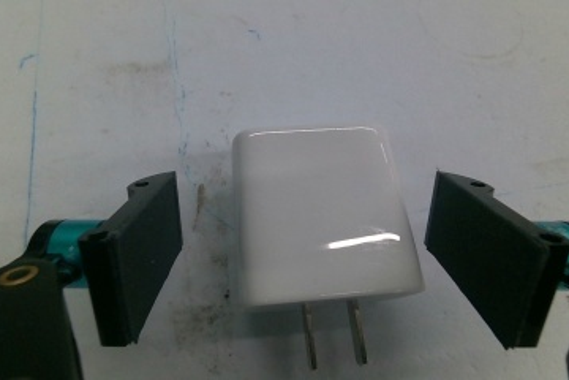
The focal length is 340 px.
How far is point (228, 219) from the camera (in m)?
0.117
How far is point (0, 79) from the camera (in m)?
0.136
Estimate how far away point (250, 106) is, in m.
0.136
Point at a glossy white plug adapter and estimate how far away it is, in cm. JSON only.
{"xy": [327, 246], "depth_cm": 8.6}
